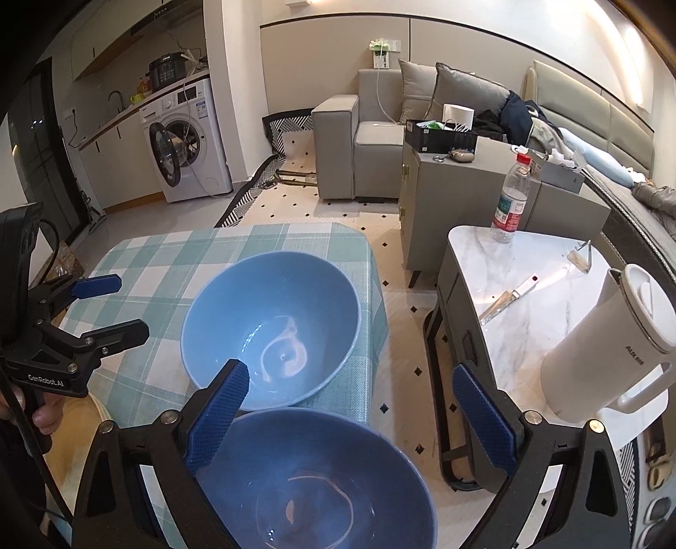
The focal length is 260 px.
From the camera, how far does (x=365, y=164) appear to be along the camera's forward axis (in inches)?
45.48

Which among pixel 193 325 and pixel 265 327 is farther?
pixel 265 327

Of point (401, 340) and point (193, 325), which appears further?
point (401, 340)

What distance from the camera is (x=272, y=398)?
0.238 metres

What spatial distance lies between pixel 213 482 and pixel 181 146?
1.717 metres

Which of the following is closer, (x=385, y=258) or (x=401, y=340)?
(x=401, y=340)

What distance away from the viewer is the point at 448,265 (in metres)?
0.587

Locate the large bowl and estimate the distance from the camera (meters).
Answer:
[271,325], 0.285 meters

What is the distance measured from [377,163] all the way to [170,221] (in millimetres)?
1386

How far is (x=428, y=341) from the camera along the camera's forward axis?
2.544 ft

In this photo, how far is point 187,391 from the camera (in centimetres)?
24.9

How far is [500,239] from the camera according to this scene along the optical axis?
1.797ft

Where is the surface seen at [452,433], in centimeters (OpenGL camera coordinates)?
(27.5, -37.9, -58.6)

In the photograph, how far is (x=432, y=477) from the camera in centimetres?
50.9

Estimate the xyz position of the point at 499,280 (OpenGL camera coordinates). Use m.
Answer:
(0.307, 0.025, -0.470)

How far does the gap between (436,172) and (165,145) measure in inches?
66.60

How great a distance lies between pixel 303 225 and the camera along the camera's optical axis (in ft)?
1.478

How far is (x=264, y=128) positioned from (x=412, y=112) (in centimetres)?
107.0
